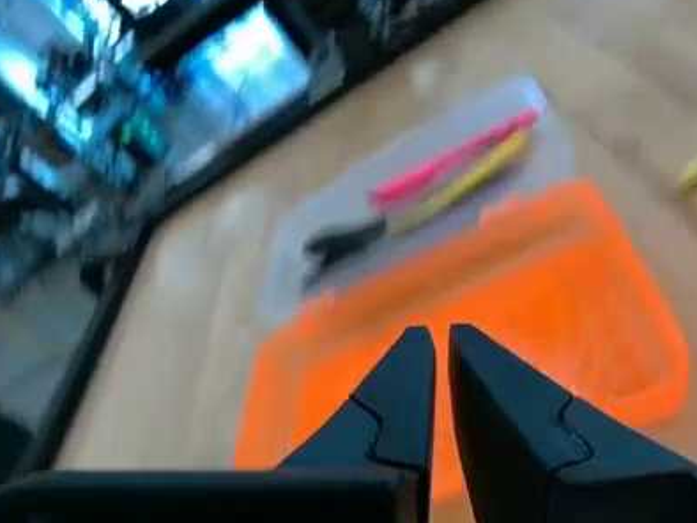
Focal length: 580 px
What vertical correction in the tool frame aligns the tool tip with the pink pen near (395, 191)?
The gripper should go 2.3 in down.
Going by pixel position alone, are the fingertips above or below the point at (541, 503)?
The fingertips appear above the point at (541, 503) in the shot.
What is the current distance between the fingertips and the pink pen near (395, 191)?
I'd put it at 13.3 in.
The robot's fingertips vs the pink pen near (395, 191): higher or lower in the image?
The robot's fingertips are lower in the image.
